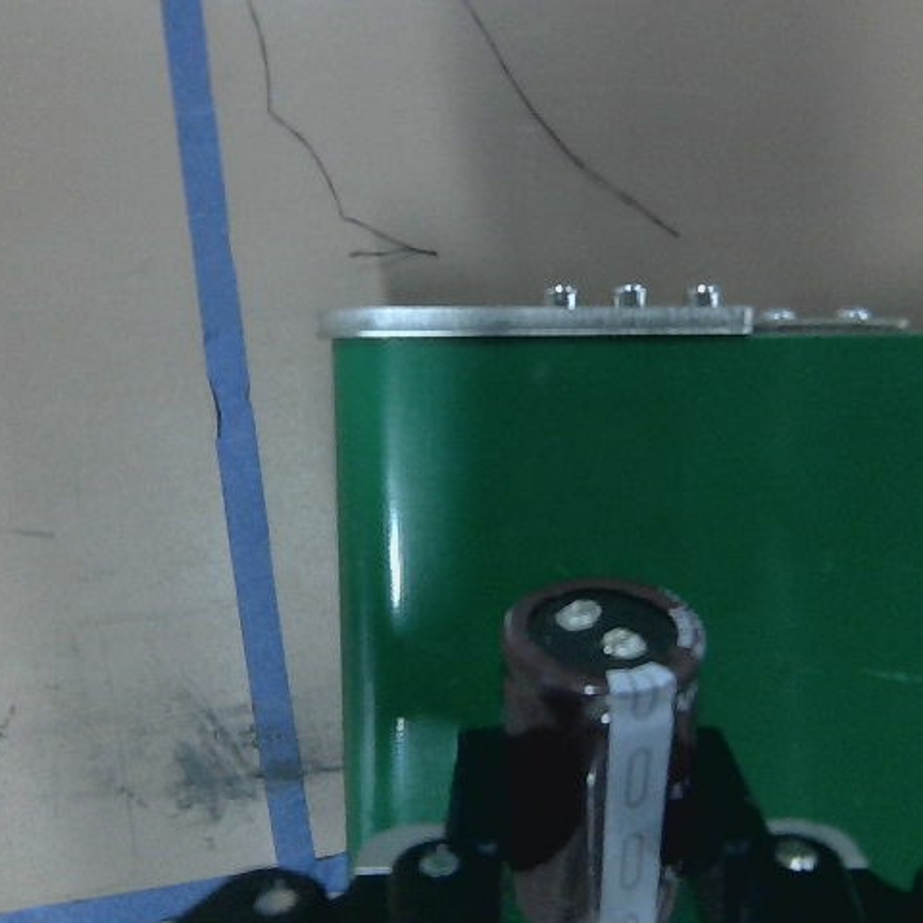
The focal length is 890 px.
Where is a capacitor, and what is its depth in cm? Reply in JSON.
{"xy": [600, 652], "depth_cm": 13.6}
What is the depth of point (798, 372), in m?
0.176
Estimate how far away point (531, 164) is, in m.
0.238
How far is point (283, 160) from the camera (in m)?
0.231
